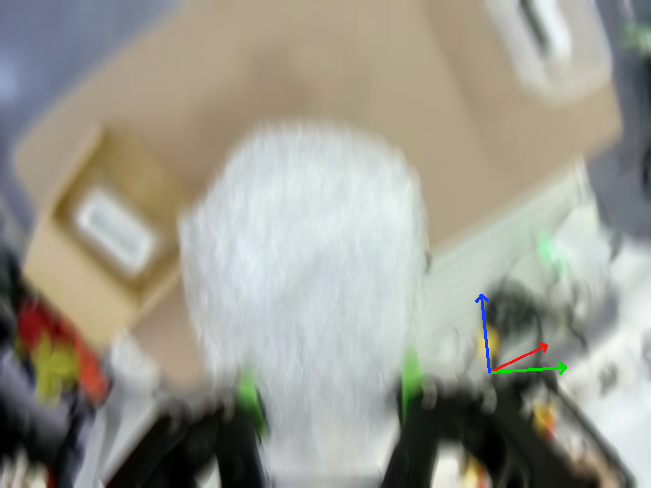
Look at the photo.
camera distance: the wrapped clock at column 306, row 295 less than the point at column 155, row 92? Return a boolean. True
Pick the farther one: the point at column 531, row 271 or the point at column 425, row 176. The point at column 531, row 271.
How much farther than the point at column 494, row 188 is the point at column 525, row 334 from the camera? 29.6 cm.
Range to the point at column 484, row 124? 61.2 cm.
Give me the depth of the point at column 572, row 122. 63.3 cm.
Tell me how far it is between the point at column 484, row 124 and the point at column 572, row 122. 23.4 cm.
